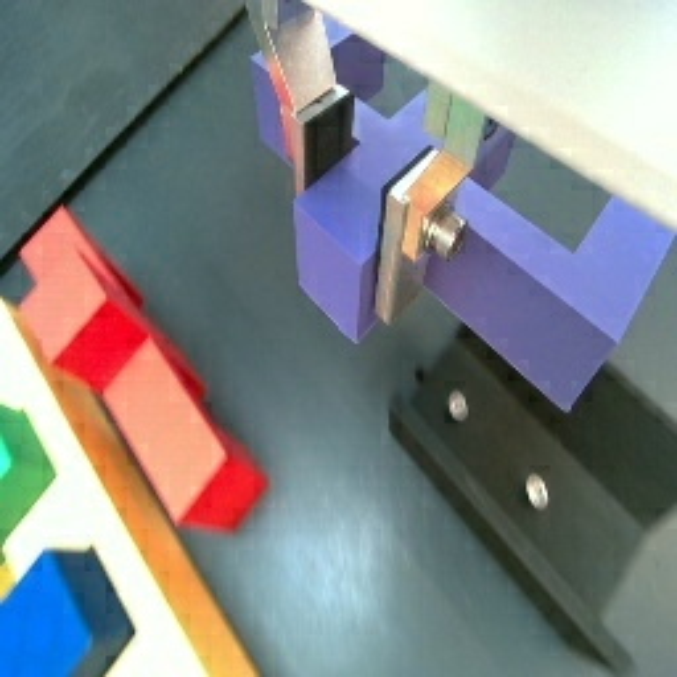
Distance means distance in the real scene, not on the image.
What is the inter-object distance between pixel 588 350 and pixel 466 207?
53 mm

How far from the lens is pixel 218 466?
18.0 cm

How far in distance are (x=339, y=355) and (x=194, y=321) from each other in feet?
0.333

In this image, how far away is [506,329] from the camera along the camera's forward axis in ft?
0.484

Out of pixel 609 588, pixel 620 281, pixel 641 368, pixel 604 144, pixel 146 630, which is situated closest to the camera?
pixel 604 144

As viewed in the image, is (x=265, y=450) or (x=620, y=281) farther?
(x=265, y=450)

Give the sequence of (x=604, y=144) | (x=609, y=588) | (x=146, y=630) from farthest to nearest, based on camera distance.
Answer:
(x=609, y=588), (x=146, y=630), (x=604, y=144)

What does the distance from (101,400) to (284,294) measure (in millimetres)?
132

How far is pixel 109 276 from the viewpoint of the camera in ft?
0.716

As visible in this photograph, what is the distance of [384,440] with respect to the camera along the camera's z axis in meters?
0.241

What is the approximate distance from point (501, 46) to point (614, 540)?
0.695ft

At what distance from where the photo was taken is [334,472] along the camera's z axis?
24.0 cm

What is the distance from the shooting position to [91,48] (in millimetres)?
307

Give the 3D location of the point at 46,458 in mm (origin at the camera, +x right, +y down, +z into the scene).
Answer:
(-142, 44, 204)

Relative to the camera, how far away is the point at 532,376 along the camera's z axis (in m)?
0.148

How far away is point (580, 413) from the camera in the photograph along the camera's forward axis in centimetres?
21.0

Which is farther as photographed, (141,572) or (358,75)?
(358,75)

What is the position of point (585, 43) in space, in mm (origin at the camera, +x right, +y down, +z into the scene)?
(35, -31, 57)

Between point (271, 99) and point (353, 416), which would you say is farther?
point (353, 416)

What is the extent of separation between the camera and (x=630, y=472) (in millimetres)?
201

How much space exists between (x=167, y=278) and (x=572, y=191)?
10.91 inches

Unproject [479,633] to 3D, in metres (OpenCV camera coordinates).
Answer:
(0.076, 0.111, 0.207)

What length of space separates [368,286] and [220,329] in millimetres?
156
